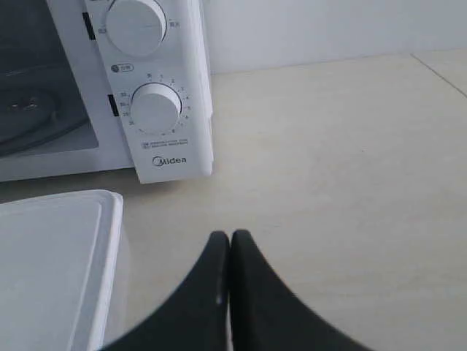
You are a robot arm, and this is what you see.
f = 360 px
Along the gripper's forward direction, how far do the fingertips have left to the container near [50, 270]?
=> 11.8 cm
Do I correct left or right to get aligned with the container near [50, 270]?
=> Left
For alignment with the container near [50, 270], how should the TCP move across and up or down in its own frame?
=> 12.9 cm to the left, 9.4 cm down
